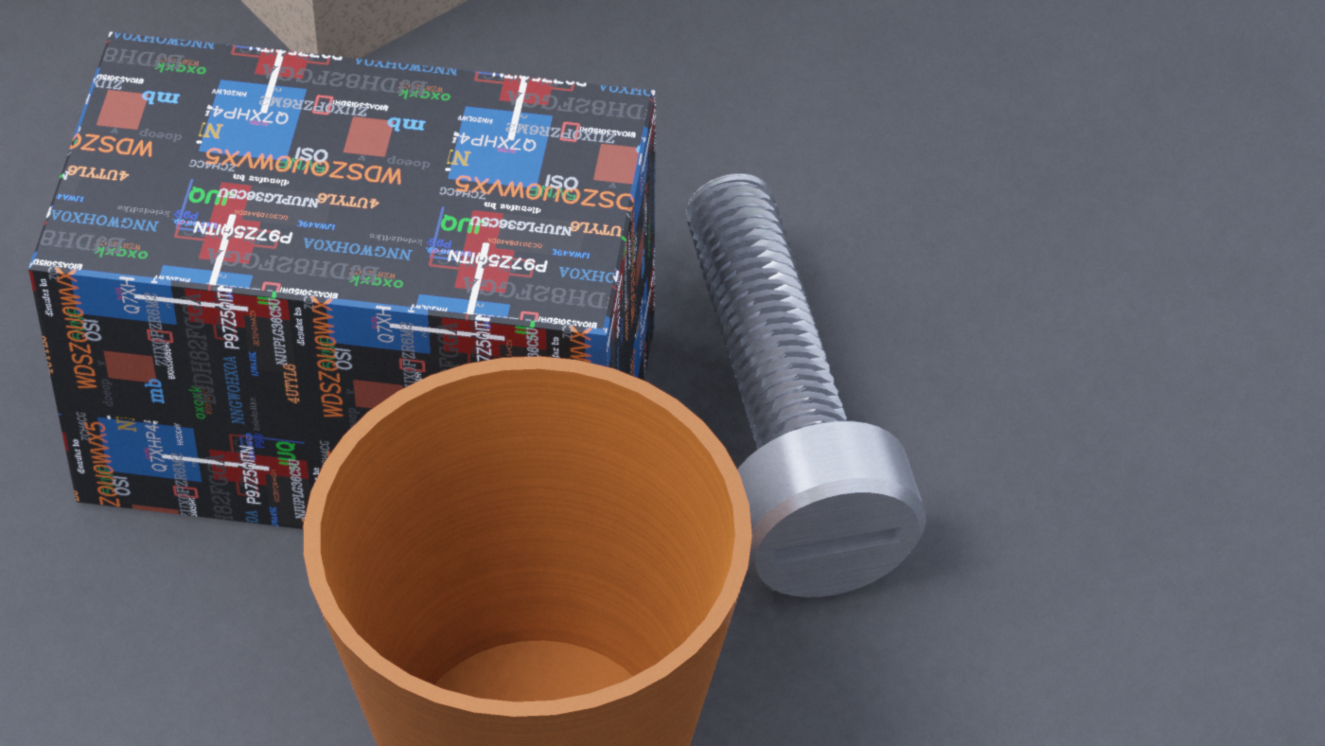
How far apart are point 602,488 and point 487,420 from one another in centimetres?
2.7

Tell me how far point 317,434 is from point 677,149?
13.6 cm

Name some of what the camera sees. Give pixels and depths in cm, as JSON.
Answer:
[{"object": "bolt", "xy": [807, 455], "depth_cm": 68.9}, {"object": "box", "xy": [320, 257], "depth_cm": 67.0}]

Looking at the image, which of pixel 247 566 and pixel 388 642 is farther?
pixel 247 566

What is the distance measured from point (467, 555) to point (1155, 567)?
145 mm

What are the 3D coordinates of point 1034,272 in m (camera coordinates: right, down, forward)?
(0.082, -0.022, 0.769)

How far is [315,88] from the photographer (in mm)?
699

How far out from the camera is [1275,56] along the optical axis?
81.2 cm

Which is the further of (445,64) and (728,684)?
(445,64)

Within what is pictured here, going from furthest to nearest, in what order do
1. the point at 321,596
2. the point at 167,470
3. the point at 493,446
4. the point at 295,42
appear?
the point at 295,42, the point at 167,470, the point at 493,446, the point at 321,596

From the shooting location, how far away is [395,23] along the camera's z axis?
2.657 ft

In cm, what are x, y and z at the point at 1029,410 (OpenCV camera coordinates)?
(7.9, 0.8, 74.4)

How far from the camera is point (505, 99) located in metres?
0.697

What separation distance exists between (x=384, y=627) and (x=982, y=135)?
0.207 metres

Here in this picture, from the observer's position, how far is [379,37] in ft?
2.657

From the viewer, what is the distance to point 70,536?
72.2 cm

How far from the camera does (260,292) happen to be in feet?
2.182

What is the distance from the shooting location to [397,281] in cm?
66.6
